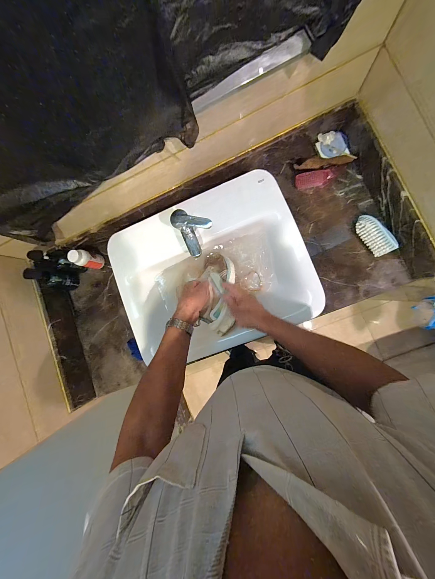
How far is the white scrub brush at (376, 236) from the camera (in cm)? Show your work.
Opposite edges: (359, 216), (389, 253)
Actual size across the view ≈ 13.9 cm
Apparent size = √((389 − 359)² + (253 − 216)²) = 48 px
Focal length ≈ 220 px
Distance = focal length × actual size / apparent size = 220 × 13.9 / 48 = 63.7 cm
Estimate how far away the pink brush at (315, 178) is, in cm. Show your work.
Opposite edges: (294, 183), (335, 174)
Actual size across the view ≈ 12.8 cm
Apparent size = √((335 − 294)² + (183 − 174)²) = 42 px
Distance = focal length × actual size / apparent size = 220 × 12.8 / 42 = 67.0 cm
